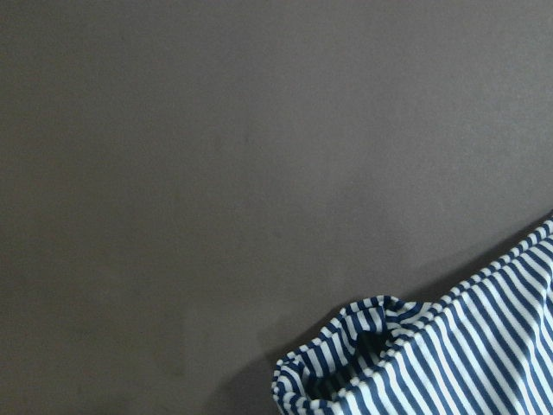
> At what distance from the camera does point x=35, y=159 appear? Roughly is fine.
~17 centimeters
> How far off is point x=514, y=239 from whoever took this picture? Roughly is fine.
~20 centimeters
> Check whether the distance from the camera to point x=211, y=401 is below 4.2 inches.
No
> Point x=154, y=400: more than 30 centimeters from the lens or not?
No
